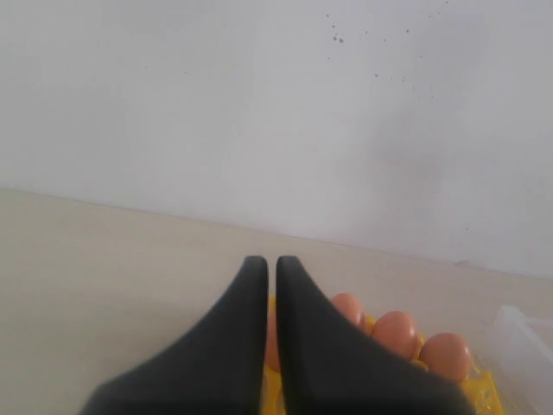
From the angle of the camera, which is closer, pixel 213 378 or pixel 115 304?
pixel 213 378

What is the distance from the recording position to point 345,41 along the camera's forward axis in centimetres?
59.5

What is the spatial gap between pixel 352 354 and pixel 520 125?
679 mm

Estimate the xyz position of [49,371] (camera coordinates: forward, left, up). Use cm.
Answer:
(37.0, 19.4, -15.7)

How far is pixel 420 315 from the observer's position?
1.811 feet

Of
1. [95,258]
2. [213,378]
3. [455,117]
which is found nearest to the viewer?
[213,378]

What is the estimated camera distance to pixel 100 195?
0.708 metres

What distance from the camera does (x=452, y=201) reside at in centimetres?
69.7

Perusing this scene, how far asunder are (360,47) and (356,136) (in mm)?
130

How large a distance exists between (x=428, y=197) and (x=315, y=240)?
0.197 meters

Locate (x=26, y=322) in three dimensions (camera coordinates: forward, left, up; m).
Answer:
(0.422, 0.244, -0.131)

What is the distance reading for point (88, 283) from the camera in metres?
0.495

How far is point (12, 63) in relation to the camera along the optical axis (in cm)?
63.4

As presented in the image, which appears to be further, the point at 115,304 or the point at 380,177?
the point at 380,177

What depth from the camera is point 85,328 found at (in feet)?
1.399

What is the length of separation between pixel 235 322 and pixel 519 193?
728 millimetres

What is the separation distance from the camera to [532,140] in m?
0.647

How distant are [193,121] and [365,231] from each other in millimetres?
337

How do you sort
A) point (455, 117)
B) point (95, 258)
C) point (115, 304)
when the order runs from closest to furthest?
point (115, 304)
point (95, 258)
point (455, 117)

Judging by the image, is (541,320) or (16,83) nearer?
(541,320)

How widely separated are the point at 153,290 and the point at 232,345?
1.506ft

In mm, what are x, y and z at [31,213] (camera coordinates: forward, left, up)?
(638, 362, -38)

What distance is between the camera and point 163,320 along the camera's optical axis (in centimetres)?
45.2
